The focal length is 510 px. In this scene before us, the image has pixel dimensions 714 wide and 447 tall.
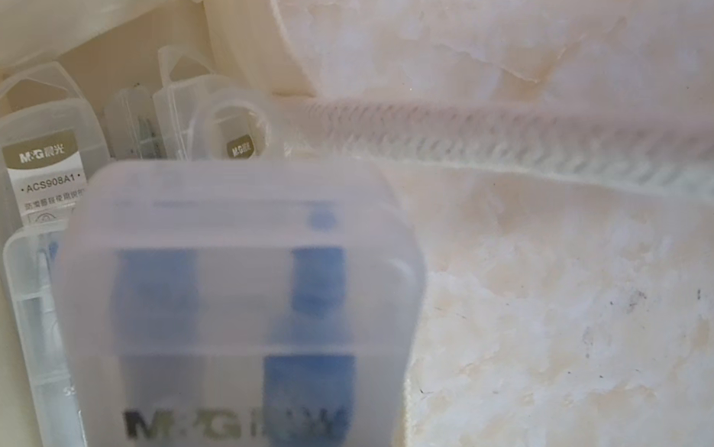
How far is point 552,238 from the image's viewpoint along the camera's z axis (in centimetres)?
36.0

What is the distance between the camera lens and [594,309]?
383 millimetres

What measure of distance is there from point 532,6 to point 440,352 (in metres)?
0.20

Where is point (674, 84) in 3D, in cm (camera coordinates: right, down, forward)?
(19.4, -8.5, 38.5)

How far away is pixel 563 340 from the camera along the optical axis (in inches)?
14.74

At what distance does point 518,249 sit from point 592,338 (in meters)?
0.08

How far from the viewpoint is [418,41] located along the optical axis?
298mm

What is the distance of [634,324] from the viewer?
400 mm

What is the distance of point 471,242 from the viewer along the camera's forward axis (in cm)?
33.3

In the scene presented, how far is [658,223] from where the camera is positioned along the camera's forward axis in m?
0.40

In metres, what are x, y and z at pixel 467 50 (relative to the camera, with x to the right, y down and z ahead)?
(0.059, -0.094, 0.313)

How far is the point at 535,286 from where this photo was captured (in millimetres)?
359

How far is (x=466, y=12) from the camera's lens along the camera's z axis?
30.9cm

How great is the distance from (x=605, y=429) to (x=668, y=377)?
0.06m

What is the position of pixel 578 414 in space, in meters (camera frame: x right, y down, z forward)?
(0.134, 0.114, 0.387)
